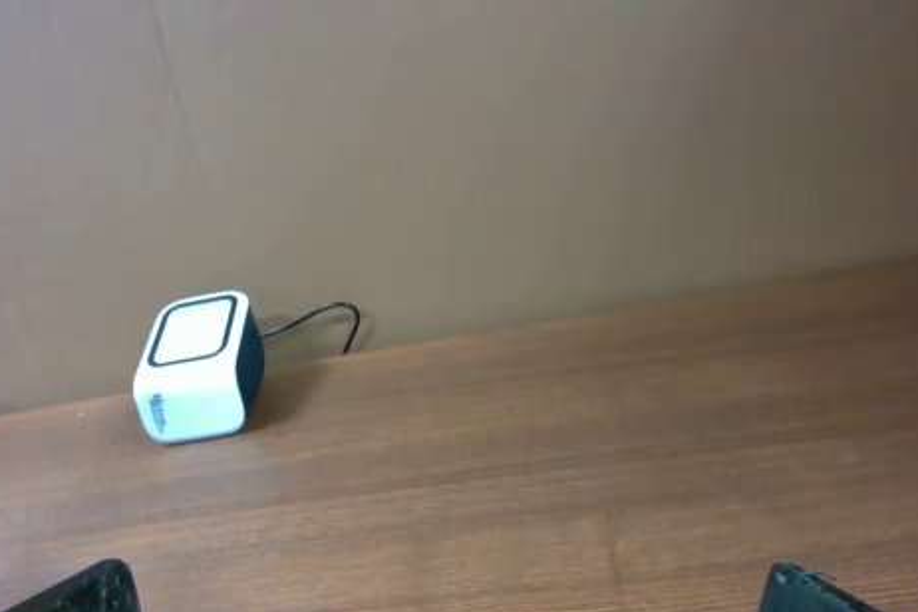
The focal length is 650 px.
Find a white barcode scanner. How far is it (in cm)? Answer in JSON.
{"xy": [201, 370], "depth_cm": 52.3}
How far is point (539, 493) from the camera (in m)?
0.40
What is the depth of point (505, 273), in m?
0.62
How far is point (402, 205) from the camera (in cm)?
59.6
